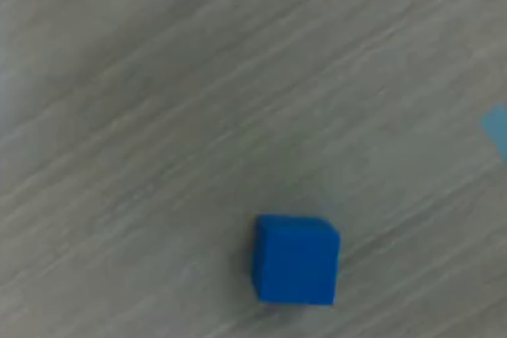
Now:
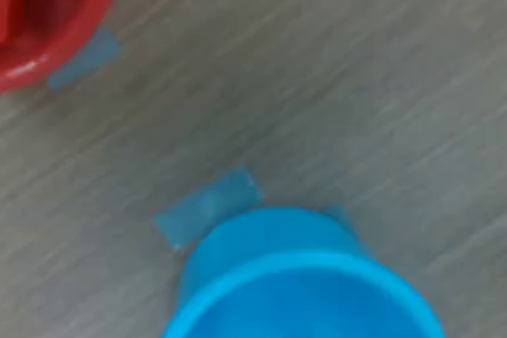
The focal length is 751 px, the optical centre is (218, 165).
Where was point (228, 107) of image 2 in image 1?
out of view
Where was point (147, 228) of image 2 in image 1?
out of view
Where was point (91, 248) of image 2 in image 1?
out of view
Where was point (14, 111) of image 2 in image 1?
out of view
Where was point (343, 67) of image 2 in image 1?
out of view
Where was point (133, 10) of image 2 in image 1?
out of view
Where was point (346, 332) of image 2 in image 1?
out of view
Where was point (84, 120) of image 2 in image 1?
out of view
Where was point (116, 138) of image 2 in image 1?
out of view
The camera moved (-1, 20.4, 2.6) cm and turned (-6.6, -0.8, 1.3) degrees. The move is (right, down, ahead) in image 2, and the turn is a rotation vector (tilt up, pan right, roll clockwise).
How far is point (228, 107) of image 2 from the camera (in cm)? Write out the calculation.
Match in image 1: out of view, so can't triangulate
Depth ≈ 30.0 cm
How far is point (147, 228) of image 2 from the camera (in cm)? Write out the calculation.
Match in image 1: out of view, so can't triangulate
Depth ≈ 31.2 cm
